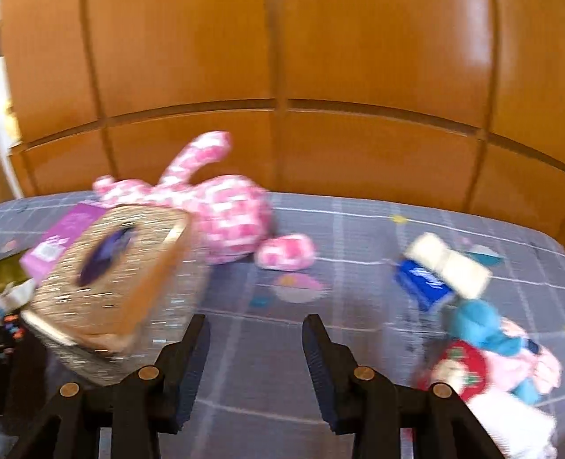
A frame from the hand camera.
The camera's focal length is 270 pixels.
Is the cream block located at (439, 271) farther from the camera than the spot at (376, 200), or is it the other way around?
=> spot at (376, 200)
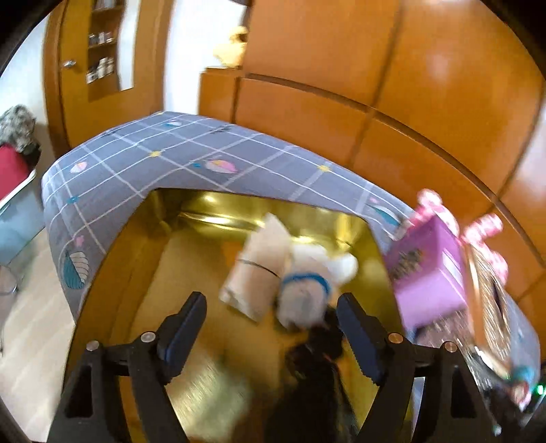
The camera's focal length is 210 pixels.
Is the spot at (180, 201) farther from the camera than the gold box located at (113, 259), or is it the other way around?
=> spot at (180, 201)
